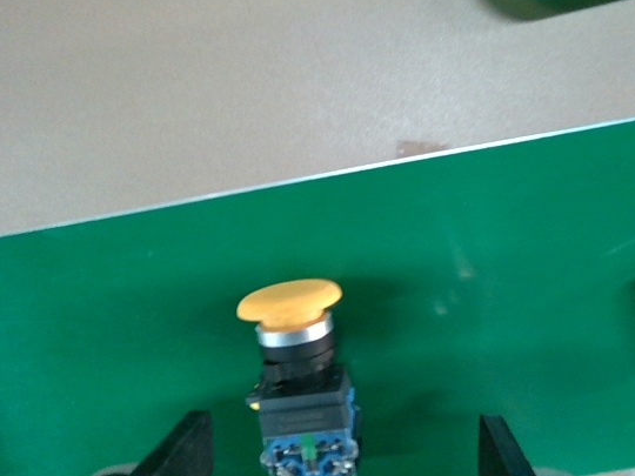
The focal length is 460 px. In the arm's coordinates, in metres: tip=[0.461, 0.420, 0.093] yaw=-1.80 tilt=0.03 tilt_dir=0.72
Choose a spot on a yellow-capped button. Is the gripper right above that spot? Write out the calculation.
Yellow-capped button: pixel (300, 388)
Going straight down, the gripper lands at: (349, 423)
Gap right in the image ≈ -0.018 m
Gap up in the image ≈ 0.012 m
Image right, in the arm's axes = (cos(yaw), sin(yaw)) = (cos(-1.80), sin(-1.80)) = (-0.227, -0.974)
Image up, in the arm's axes = (-sin(yaw), cos(yaw)) = (0.974, -0.227)
Move = gap right × image right + gap up × image up = -0.018 × (-0.227, -0.974) + 0.012 × (0.974, -0.227) = (0.016, 0.015) m
New position = tip + move = (0.461, 0.420) + (0.016, 0.015) = (0.477, 0.435) m
Length of the move = √(0.016² + 0.015²) = 0.022 m
Lined up (within 0.02 m)? 0.022 ≥ 0.02, so no
